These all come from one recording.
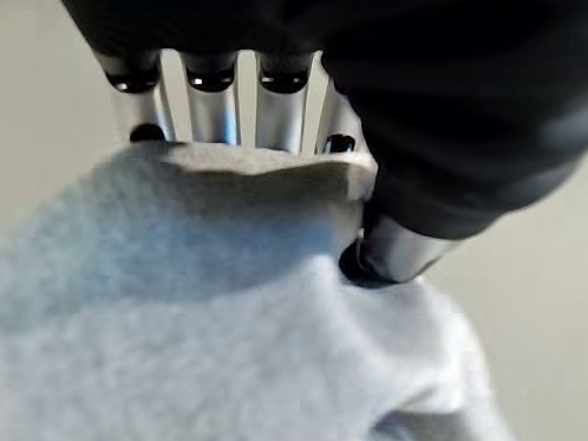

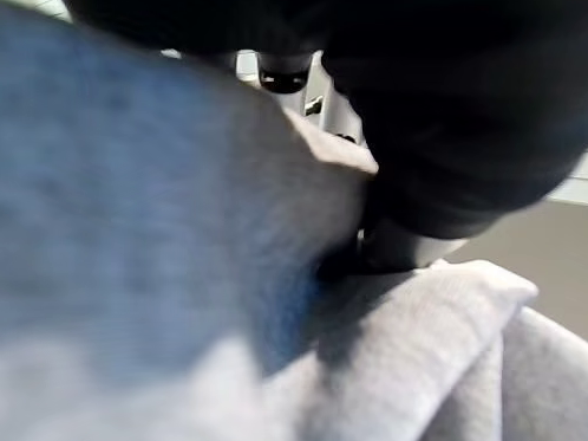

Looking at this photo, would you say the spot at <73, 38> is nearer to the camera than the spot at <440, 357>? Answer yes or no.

yes

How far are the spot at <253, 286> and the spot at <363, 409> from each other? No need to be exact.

3 cm

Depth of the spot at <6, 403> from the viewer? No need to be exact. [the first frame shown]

8 cm

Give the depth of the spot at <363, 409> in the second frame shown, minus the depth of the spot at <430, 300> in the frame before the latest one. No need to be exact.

-3 cm

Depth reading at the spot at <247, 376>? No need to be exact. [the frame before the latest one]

8 cm

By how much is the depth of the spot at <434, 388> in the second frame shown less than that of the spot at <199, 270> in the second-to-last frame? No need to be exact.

2 cm

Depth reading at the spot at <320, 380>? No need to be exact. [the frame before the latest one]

8 cm

